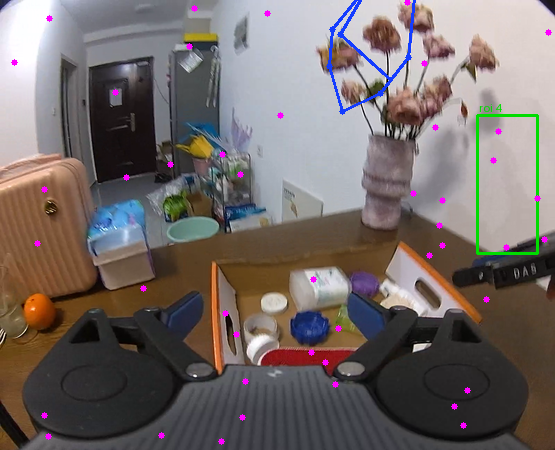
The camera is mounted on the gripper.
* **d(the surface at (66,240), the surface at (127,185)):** 394.9 centimetres.
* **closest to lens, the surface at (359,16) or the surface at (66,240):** The surface at (66,240).
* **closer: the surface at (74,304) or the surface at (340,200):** The surface at (74,304).
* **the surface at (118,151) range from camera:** 371.8 centimetres.
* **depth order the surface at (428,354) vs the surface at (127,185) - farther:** The surface at (127,185).
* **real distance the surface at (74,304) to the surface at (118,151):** 439.4 centimetres.
